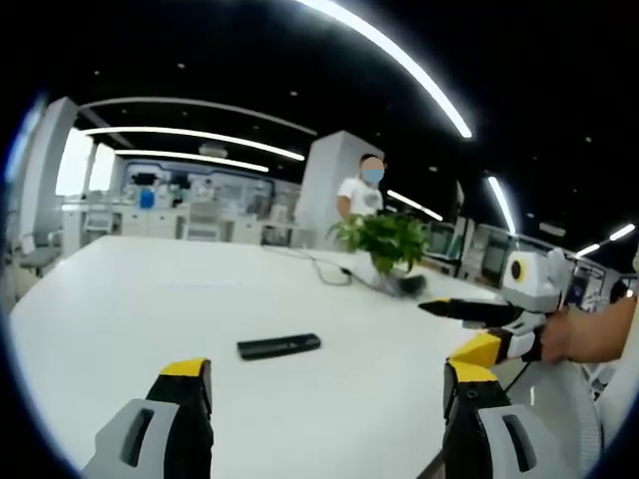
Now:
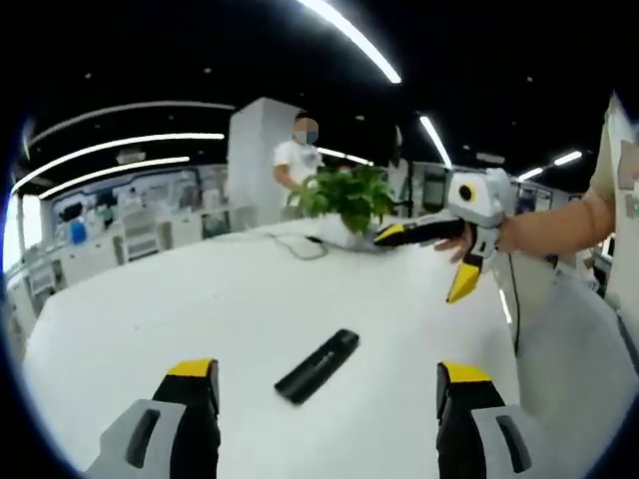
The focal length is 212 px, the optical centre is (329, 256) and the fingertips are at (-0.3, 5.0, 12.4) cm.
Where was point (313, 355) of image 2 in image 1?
[276, 339]
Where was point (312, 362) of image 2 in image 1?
[273, 342]
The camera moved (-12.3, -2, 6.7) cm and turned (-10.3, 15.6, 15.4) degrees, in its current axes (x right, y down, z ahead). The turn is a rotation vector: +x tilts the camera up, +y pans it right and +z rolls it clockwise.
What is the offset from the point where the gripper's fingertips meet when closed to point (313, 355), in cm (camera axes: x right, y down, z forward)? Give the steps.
Same point in image 1: (276, 339)
Lens distortion: small
Without the rotation = (276, 339) rotated by (10.3, -15.6, -15.4) degrees = (236, 322)
Disparity in x = 236 - 313 = -77 px
Pixels from centre = 236 - 329 = -93 px
Depth = (focal length * move right - pixels from centre * move ahead) / disparity = (212 * (-12.3) - (-93) * 6.7) / (-77) = (-2607.6 - (-623.1)) / (-77) = -1984.5 / (-77) = 25.8 cm
Right of the camera ~ -2.2 cm
Down from the camera ~ 13.0 cm
Offset = (right, down, depth) - fingertips = (-2.2, 13.0, 25.8) - (-0.3, 5.0, 12.4) = (-1.9, 8.0, 13.4) cm
Between the fingers? no
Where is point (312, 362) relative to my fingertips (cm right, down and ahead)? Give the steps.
Same point in image 1: (273, 342)
Lens distortion: small
Without the rotation = (273, 342) rotated by (10.3, -15.6, -15.4) degrees = (233, 326)
Disparity in x = 233 - 312 = -79 px
Pixels from centre = 233 - 329 = -96 px
Depth = (focal length * move right - pixels from centre * move ahead) / disparity = (212 * (-12.3) - (-96) * 6.7) / (-79) = (-2607.6 - (-643.2)) / (-79) = -1964.4 / (-79) = 24.9 cm
Right of the camera ~ -2.2 cm
Down from the camera ~ 13.6 cm
Offset = (right, down, depth) - fingertips = (-2.2, 13.6, 24.9) - (-0.3, 5.0, 12.4) = (-1.9, 8.6, 12.5) cm
Between the fingers? no
